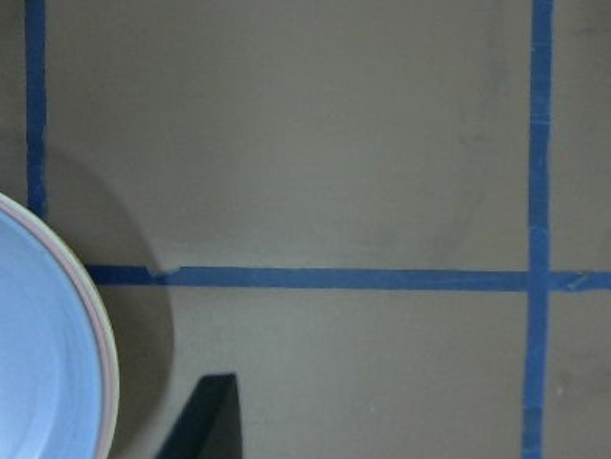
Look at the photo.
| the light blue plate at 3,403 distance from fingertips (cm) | 28.5 |
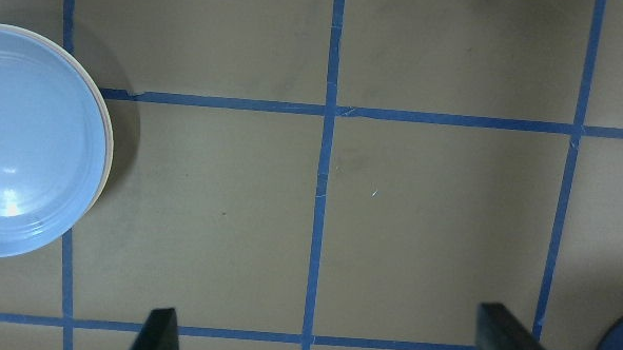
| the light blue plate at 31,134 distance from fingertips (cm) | 38.7 |
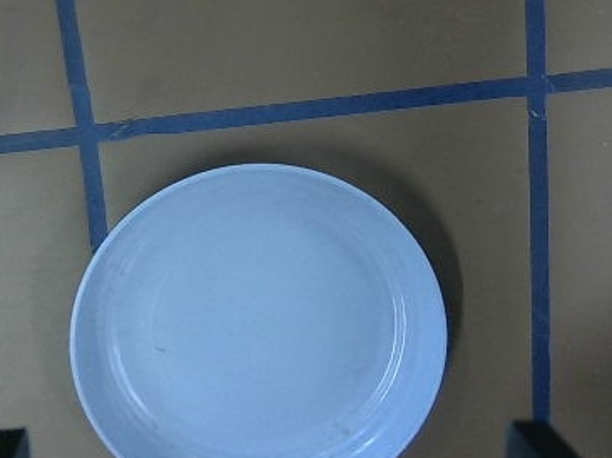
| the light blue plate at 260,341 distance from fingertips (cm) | 27.3 |
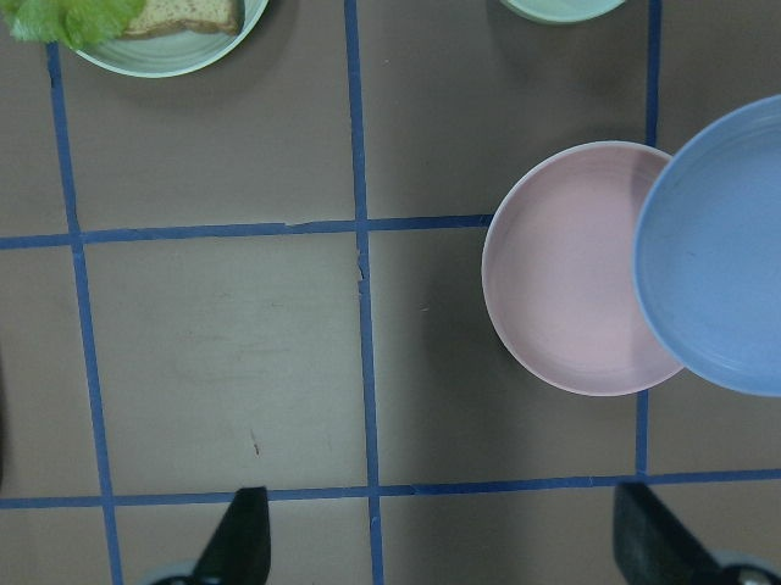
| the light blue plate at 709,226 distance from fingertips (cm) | 33.2 |
